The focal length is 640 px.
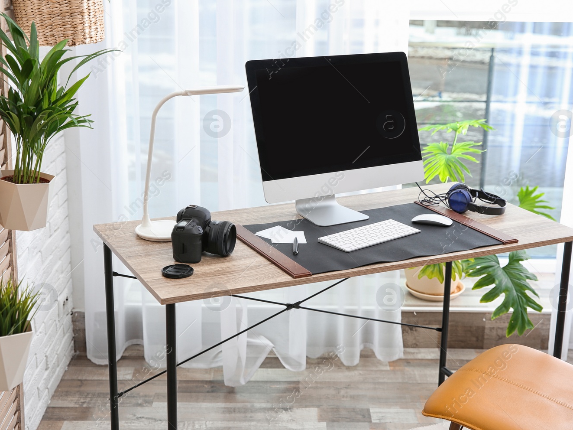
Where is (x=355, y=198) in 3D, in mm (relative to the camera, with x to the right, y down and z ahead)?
(235, -57, 2160)

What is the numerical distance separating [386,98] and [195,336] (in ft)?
4.36

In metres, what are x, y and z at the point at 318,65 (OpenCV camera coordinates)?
(0.09, -0.43, 1.84)

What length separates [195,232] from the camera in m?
1.59

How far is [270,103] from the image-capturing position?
1.79 m

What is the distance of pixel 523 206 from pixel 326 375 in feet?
3.44

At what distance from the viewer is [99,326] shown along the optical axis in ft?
8.77

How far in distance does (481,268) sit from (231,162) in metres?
1.05

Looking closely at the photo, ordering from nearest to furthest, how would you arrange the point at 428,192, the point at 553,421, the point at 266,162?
the point at 553,421
the point at 266,162
the point at 428,192

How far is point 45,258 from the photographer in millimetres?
2358

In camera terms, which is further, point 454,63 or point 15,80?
point 454,63

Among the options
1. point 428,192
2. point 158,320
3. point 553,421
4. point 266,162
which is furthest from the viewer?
point 158,320

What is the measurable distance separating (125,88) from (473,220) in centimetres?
140

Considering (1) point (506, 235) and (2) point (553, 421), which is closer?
(2) point (553, 421)

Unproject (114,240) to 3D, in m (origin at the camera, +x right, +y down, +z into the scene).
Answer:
(-0.47, 0.07, 1.77)

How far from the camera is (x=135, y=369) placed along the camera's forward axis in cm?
268

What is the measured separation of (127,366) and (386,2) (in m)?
1.81

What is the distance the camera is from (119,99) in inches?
96.0

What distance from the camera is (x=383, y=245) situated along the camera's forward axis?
5.71ft

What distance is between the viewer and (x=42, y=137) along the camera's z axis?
2.08m

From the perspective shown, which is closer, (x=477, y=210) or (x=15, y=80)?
(x=15, y=80)

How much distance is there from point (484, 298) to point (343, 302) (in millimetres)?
604

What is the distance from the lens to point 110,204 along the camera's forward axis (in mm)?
2549
